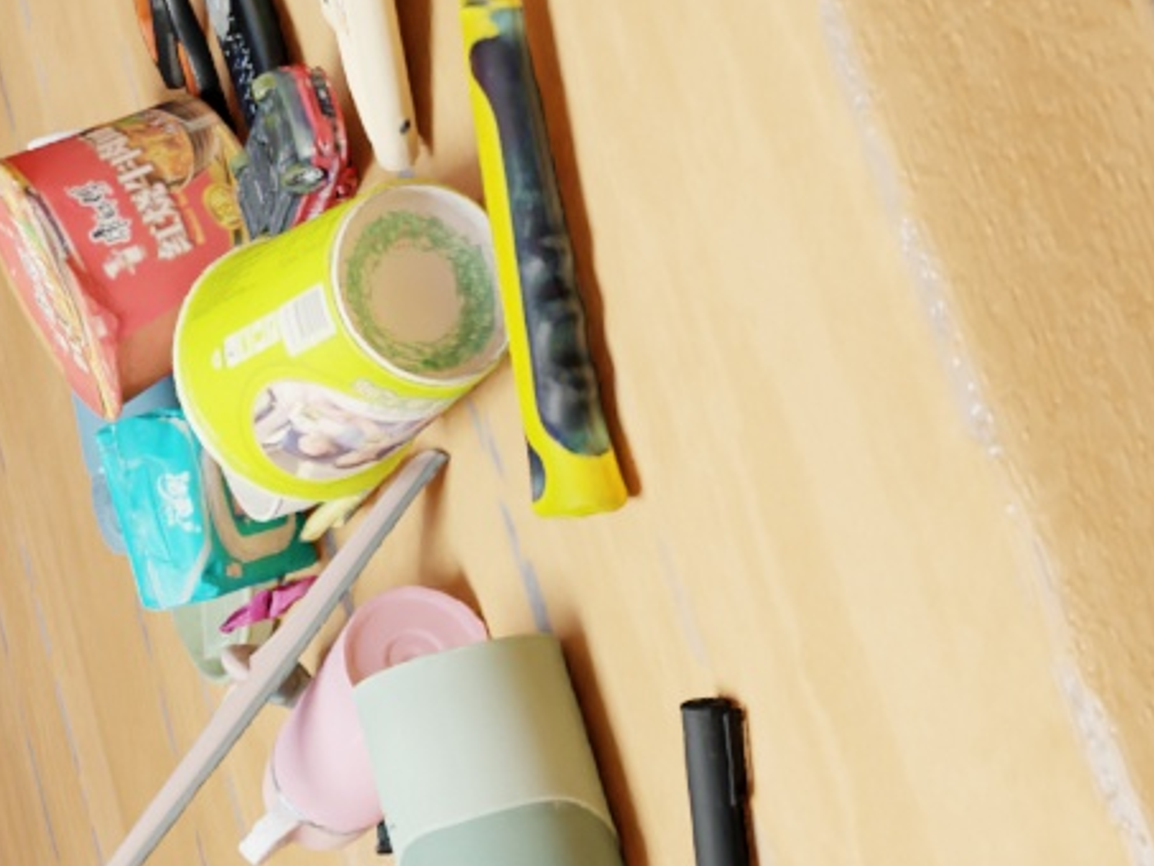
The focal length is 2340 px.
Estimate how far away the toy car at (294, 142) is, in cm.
100.9
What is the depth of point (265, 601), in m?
1.143
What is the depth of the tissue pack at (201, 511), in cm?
112.7
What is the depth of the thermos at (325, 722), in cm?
103.1
